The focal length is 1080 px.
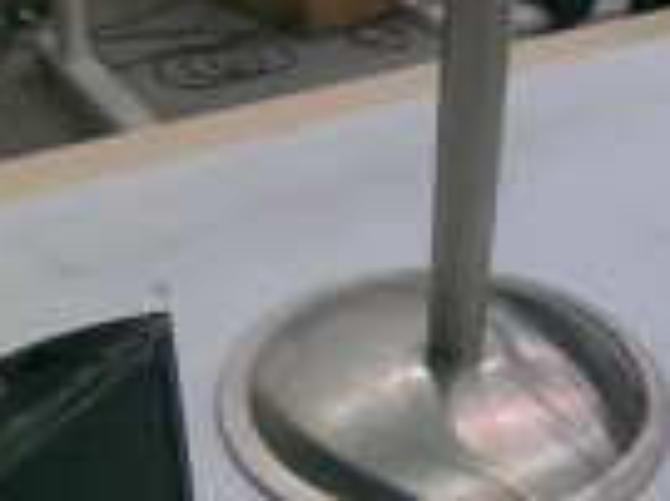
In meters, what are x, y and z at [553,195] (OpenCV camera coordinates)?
(0.102, -0.026, 0.495)

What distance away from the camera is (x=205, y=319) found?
1.327 ft

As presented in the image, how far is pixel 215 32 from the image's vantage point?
2.435 meters

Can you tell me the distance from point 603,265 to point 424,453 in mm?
148

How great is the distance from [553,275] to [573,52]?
0.274 m

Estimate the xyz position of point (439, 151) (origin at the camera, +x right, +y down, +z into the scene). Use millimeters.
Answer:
(31, -29, 315)

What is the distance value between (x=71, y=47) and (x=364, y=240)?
173.8 centimetres

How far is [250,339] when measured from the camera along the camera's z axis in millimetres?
381

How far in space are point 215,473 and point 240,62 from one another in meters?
2.013

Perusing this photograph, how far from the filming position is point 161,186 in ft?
1.611

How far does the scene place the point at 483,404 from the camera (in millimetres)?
347

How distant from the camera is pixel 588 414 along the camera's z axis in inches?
13.55

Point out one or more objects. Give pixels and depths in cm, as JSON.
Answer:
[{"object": "stand", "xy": [444, 429], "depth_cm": 33.7}]

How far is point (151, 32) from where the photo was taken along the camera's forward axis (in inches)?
95.13

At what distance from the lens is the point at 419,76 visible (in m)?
0.611

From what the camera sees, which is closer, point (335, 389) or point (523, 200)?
point (335, 389)
